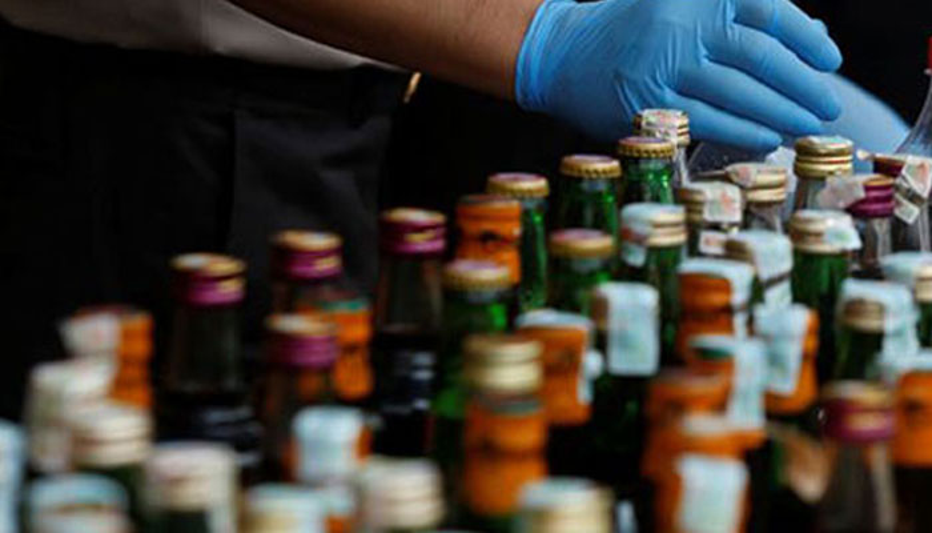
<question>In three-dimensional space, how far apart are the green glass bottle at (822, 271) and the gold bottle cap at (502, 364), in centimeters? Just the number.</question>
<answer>29</answer>
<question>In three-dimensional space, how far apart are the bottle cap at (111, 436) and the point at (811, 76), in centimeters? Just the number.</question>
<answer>80</answer>
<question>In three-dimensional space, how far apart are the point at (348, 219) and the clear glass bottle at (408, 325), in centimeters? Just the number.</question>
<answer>60</answer>
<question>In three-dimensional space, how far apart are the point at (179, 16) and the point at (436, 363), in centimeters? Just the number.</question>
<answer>55</answer>
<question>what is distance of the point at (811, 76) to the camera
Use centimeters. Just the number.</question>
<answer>172</answer>
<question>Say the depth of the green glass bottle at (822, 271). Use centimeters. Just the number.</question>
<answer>129</answer>
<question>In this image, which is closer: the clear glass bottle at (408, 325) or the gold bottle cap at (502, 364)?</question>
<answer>gold bottle cap</answer>
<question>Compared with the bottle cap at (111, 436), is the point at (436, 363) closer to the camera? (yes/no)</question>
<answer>no</answer>
